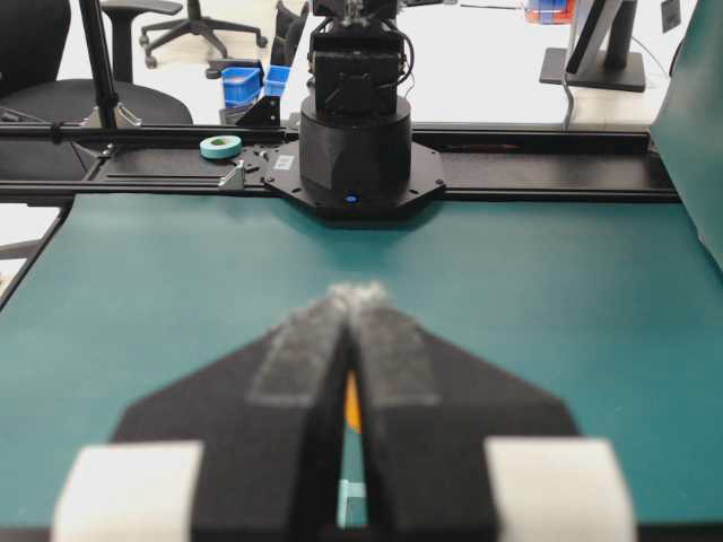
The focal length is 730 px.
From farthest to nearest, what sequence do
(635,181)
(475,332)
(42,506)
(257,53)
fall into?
(257,53), (635,181), (475,332), (42,506)

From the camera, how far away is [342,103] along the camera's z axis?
29.45 inches

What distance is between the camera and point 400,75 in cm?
73.5

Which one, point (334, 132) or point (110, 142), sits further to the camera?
point (110, 142)

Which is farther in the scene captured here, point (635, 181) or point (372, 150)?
point (635, 181)

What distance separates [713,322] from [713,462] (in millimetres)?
182

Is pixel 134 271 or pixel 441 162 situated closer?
pixel 134 271

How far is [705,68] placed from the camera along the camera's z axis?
0.743 metres

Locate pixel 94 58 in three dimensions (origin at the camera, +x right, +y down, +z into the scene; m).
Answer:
(-0.331, -0.282, 0.926)

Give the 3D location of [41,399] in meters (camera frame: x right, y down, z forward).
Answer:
(-0.237, 0.089, 0.551)

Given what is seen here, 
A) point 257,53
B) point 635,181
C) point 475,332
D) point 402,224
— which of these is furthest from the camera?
point 257,53

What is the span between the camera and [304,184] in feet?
2.694

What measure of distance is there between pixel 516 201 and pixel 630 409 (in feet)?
1.152

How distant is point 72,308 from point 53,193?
0.240 m

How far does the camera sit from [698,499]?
0.483 metres

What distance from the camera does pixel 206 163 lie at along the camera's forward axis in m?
0.909

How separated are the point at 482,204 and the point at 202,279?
13.08 inches

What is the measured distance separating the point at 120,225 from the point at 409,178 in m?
0.320

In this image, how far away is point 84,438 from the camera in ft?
1.704

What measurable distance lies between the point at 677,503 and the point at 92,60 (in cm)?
82.3

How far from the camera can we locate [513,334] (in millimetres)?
634

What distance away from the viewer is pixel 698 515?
473mm

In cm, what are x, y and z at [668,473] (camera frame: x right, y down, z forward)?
(21.3, 13.2, 50.3)
